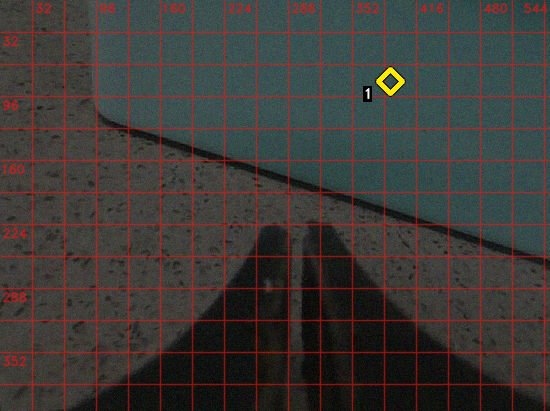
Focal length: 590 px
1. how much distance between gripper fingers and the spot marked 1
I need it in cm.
7
